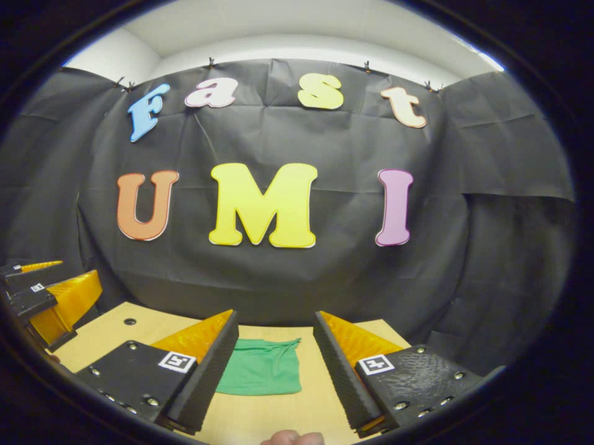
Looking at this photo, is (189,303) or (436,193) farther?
(436,193)

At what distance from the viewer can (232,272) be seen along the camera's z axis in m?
0.604

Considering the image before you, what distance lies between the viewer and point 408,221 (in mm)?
646

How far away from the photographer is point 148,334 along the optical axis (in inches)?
16.20

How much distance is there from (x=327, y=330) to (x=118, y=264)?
33.95 inches

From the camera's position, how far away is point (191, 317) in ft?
1.975

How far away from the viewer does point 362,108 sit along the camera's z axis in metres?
0.683

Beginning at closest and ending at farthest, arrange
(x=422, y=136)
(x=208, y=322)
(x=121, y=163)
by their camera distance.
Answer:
(x=208, y=322) < (x=121, y=163) < (x=422, y=136)

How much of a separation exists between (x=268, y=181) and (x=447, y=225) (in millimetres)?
746

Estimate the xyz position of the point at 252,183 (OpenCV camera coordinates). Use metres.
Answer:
(-0.143, -0.145, 0.618)

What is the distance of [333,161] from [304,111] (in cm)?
26.2

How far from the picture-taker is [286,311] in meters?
0.636

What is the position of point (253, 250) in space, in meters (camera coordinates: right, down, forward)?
(-0.136, 0.101, 0.613)

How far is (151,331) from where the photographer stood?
43.5 centimetres

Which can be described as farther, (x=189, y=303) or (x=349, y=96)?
(x=349, y=96)

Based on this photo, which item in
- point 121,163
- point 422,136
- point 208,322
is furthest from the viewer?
point 422,136

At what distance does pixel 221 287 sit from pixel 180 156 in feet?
1.816

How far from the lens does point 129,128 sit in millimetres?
557

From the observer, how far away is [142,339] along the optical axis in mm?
371

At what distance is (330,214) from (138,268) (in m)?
0.748

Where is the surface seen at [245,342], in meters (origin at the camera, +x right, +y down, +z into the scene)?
(-0.154, 0.437, 0.510)

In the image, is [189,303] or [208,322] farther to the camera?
[189,303]

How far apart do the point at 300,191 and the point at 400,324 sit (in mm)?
756
